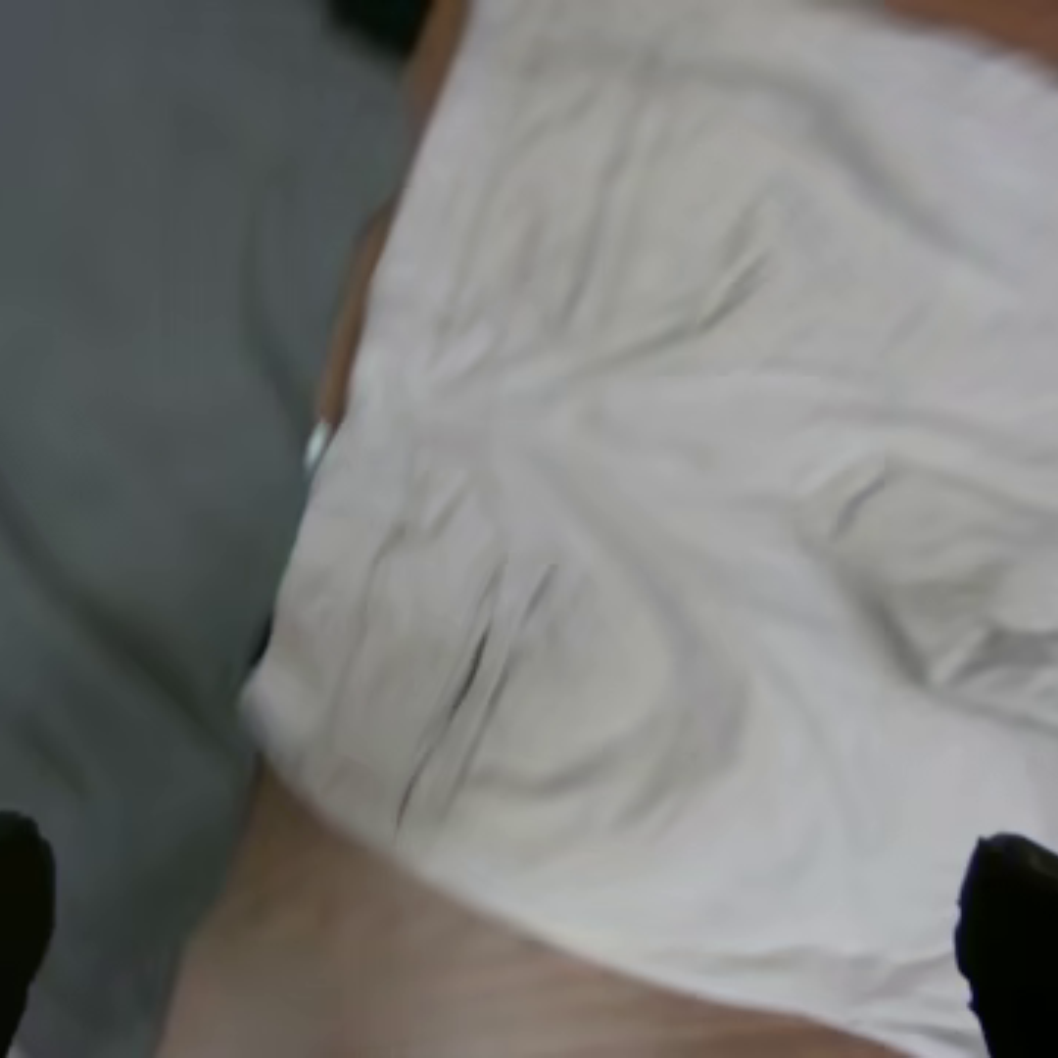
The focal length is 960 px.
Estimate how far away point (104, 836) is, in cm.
39.4
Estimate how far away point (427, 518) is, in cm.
46.7
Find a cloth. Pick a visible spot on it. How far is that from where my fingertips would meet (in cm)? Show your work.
Where the fingertips would meet: pixel (505, 870), depth ≈ 9.5 cm
Cloth: pixel (877, 380), depth ≈ 50.0 cm
Ahead = object depth - fingertip depth = 50.0 - 9.5 = 40.5 cm
Right of the fingertips ≈ 19.1 cm
Down from the fingertips ≈ -11.4 cm
Distance = sqrt(ahead^2 + right^2 + down^2) = sqrt(40.5^2 + 19.1^2 + (-11.4)^2) = 46.2 cm
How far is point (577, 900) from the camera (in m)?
0.460
